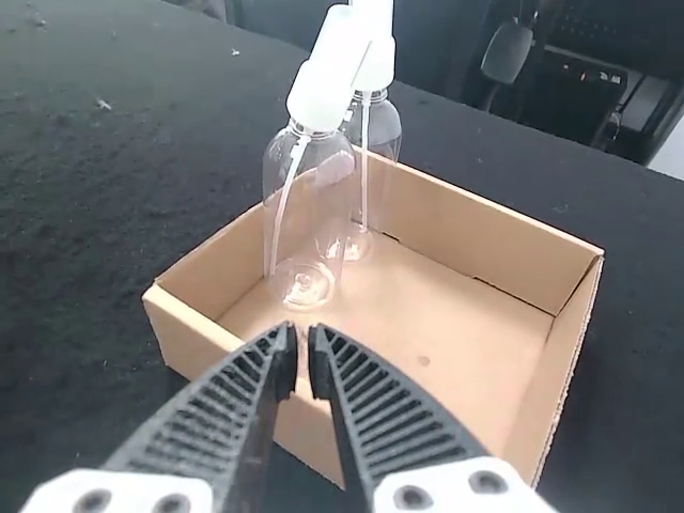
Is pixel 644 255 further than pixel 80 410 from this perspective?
Yes

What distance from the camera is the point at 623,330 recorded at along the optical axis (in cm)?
26.9

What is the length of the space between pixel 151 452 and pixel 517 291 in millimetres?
230

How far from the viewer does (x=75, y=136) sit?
34.5cm

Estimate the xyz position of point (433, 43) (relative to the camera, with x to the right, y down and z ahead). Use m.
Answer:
(0.143, -0.302, 0.708)

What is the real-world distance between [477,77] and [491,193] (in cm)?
66.2

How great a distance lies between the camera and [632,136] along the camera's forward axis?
1692 mm

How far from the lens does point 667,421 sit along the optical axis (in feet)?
0.760

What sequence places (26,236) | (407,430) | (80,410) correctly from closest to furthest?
(407,430) → (80,410) → (26,236)

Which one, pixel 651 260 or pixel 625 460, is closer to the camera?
pixel 625 460

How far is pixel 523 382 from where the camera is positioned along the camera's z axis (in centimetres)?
23.9

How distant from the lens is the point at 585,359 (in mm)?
253

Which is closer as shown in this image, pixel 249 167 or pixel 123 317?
pixel 123 317

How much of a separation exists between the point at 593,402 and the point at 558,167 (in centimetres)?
20.8

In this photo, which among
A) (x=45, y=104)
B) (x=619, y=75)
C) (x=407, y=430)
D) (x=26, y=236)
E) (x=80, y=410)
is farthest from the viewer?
(x=619, y=75)

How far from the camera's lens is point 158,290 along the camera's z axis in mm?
200

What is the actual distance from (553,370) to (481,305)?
2.40 inches

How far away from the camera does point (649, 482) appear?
0.687 ft

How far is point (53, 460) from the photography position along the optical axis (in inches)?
7.69

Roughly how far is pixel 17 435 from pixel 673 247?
0.388 meters

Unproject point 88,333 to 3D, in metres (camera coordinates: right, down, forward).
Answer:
(-0.121, 0.040, 0.238)

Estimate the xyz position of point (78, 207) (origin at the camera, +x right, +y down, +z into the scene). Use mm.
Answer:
(-157, -26, 298)

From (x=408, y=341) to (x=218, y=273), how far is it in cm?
10.2
